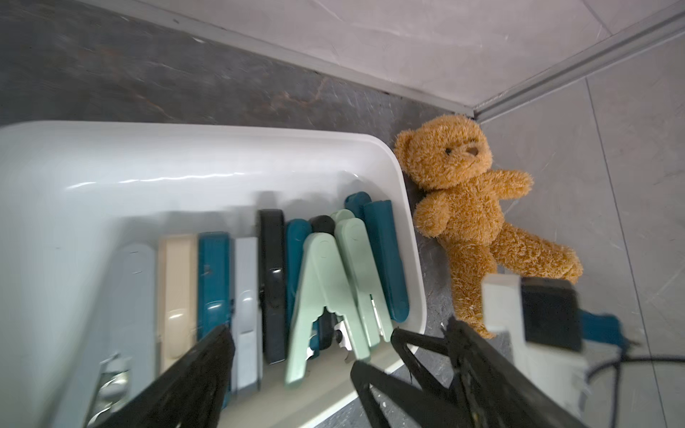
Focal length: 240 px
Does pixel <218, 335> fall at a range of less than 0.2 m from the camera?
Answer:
yes
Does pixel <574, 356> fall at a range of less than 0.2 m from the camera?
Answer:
yes
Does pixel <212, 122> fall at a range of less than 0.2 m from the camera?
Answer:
no
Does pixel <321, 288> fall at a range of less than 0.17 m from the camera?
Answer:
no
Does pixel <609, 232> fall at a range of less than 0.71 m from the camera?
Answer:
yes
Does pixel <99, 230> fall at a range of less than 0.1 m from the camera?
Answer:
no
